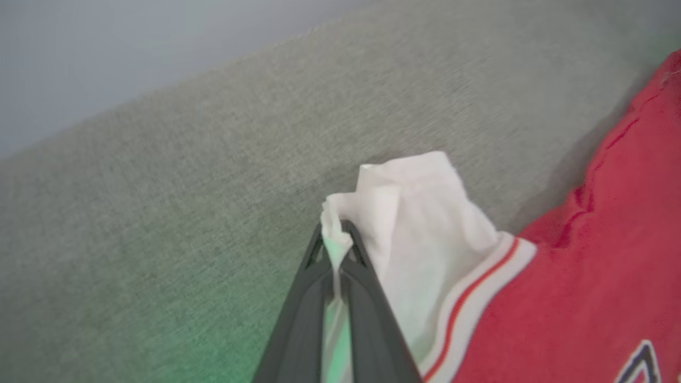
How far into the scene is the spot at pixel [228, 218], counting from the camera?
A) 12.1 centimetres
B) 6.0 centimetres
A
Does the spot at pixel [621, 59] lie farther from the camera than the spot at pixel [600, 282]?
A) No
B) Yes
B
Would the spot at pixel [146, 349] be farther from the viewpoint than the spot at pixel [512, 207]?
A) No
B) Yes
A
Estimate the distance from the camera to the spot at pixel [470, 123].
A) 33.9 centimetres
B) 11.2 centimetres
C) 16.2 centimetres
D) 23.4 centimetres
C
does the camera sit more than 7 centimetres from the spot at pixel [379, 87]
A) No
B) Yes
B
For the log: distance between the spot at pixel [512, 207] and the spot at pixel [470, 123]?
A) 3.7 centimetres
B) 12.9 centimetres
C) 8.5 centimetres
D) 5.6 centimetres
D
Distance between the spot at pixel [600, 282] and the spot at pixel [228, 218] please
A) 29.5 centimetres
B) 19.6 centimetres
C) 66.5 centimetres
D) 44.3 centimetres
B
